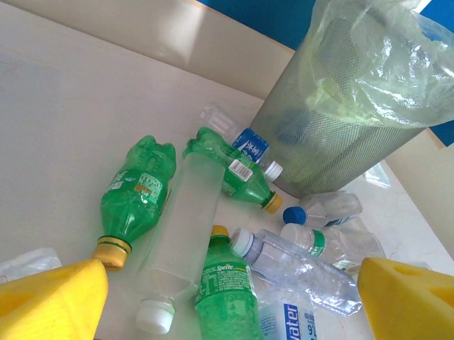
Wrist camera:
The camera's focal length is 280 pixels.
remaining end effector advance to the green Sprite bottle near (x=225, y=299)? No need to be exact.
109 mm
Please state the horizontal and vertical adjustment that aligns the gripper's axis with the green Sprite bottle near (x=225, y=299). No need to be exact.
left 4 mm, then down 145 mm
